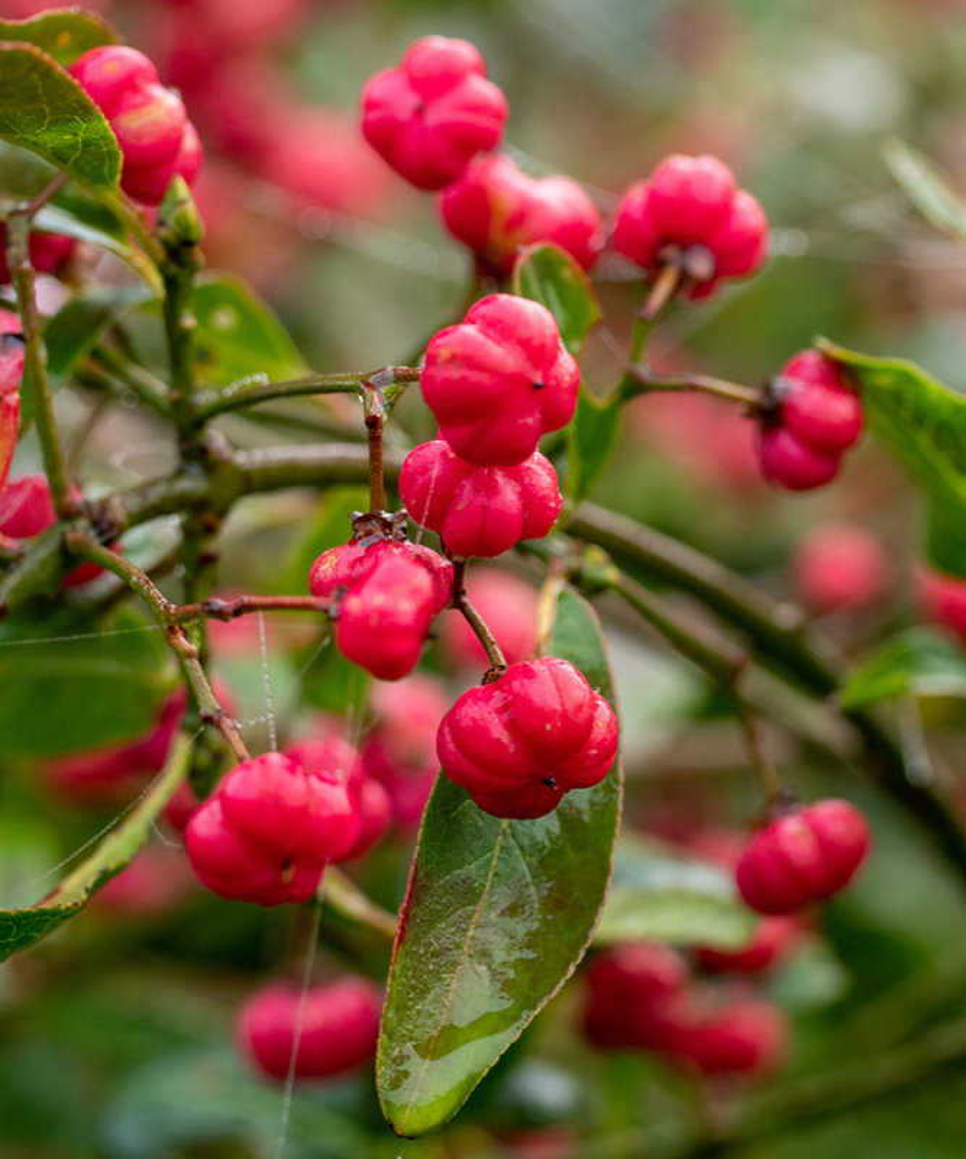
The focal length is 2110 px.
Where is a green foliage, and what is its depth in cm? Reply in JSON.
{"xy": [490, 923], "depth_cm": 16.0}
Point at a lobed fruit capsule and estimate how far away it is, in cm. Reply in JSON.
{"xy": [527, 739], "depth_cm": 15.4}
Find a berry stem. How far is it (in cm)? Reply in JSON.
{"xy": [477, 623], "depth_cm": 15.5}
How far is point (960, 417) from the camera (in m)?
0.191
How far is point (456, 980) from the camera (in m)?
0.156
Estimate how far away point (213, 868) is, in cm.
15.7
